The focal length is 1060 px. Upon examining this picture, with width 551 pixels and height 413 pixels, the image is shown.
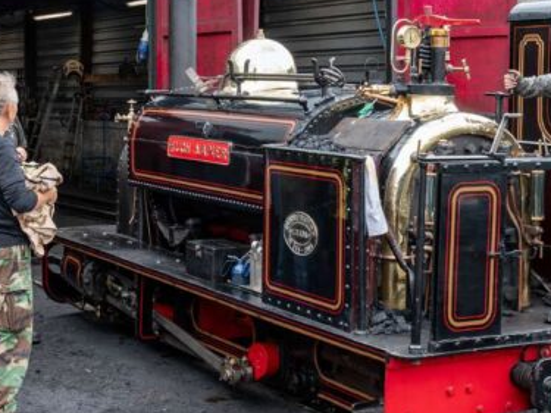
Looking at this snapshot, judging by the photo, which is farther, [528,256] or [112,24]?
[112,24]

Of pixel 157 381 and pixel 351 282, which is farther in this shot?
pixel 157 381

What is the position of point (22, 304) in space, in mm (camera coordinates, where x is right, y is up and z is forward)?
(-1200, -469, 4945)

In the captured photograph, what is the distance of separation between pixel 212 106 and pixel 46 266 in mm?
2331

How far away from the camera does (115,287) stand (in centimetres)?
724

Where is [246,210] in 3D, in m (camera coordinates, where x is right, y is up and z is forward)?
(-0.17, -0.03, 6.14)

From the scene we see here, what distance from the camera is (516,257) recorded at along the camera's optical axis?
522 centimetres

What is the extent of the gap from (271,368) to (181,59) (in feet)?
8.25

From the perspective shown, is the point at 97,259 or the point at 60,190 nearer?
the point at 97,259

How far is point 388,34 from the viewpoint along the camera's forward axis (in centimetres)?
1277

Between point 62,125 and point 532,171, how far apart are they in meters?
15.5

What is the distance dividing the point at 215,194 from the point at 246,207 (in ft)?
1.14

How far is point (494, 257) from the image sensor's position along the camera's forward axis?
4.61m

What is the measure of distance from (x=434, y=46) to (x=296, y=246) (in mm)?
1285

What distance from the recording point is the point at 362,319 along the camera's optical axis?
4.71 m

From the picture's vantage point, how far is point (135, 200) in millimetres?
7359

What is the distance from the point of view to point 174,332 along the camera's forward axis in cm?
647

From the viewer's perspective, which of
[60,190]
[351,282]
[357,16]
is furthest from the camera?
[60,190]

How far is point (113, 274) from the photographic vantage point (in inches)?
286

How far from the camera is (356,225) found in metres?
4.69

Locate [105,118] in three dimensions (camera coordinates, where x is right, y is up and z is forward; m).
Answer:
(-2.96, 1.53, 18.18)

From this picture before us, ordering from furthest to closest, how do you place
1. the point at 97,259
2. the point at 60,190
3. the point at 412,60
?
the point at 60,190, the point at 97,259, the point at 412,60

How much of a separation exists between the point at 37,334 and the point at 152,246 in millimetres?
1115
